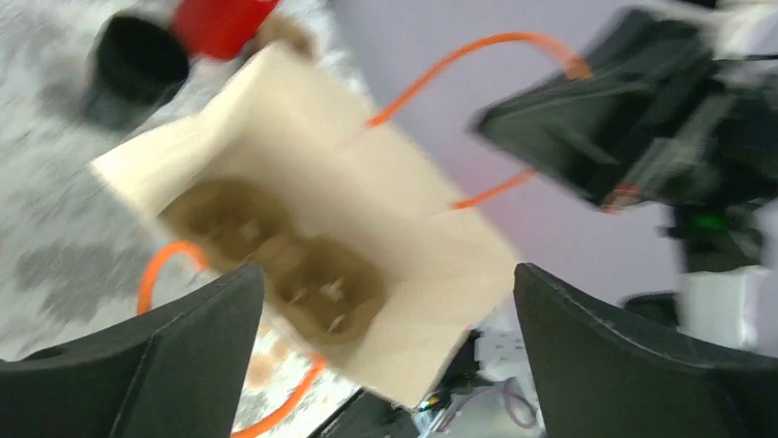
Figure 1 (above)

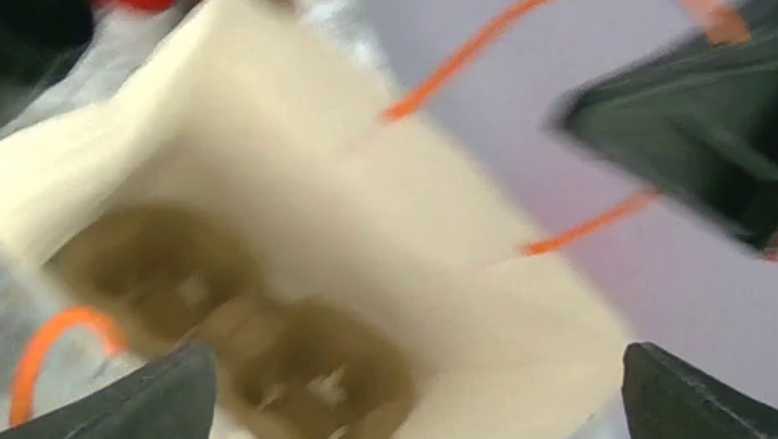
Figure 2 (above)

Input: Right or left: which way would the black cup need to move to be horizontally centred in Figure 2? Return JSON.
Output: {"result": "right"}
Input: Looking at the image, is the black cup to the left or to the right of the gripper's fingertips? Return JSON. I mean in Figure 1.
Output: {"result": "left"}
